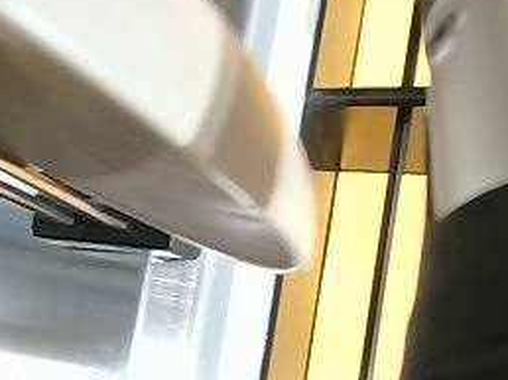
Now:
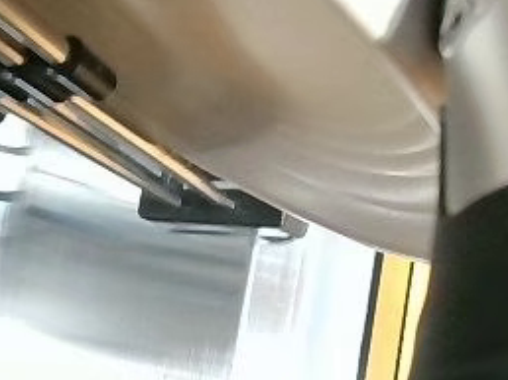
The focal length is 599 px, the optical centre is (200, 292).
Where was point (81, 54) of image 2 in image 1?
out of view
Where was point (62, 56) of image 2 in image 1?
out of view
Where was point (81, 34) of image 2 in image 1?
out of view
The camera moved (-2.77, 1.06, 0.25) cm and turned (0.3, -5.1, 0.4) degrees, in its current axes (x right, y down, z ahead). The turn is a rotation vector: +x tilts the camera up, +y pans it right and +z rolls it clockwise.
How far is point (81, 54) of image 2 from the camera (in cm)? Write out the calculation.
Same point in image 1: out of view, so can't triangulate
Estimated depth ~ 16.0 cm
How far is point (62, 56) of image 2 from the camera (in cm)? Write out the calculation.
Same point in image 1: out of view, so can't triangulate
Estimated depth ~ 15.7 cm
